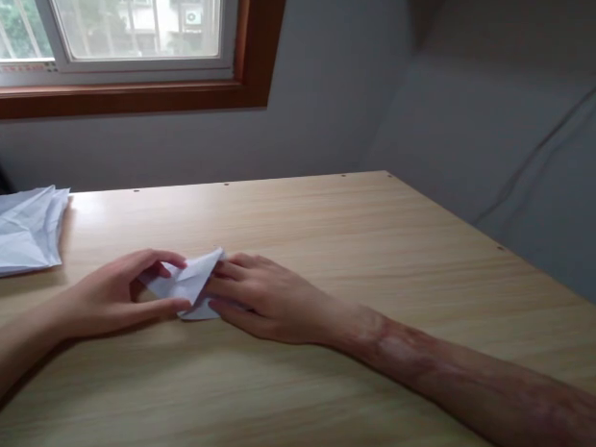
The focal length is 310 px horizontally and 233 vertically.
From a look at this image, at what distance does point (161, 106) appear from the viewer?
36.14 inches

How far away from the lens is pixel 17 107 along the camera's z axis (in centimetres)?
72.6

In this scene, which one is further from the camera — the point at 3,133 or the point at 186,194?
the point at 3,133

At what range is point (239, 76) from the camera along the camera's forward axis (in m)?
0.97

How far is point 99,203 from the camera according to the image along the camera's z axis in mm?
479

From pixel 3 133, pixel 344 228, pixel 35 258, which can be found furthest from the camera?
pixel 3 133

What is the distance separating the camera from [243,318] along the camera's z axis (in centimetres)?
34.6

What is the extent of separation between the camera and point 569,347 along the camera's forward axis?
436 millimetres

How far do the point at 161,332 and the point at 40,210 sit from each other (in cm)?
31.5

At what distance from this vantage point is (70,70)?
0.75 m

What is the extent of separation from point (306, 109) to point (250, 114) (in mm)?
210

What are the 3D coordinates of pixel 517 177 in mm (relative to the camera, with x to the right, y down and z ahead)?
(570, -178, 1040)

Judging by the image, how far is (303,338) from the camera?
34.6 centimetres

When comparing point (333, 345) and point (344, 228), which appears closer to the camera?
point (333, 345)

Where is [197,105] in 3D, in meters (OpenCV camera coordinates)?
(-0.338, -0.545, 0.973)

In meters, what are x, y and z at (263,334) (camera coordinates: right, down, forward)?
(-0.038, 0.151, 0.341)

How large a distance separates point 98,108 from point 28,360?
991mm

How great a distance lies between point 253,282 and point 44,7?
3.714 ft

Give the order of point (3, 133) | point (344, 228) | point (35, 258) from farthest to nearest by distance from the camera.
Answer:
point (3, 133), point (344, 228), point (35, 258)

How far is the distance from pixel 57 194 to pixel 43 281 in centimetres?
19.2

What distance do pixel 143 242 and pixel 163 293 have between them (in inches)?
4.74

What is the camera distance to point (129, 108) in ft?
2.89
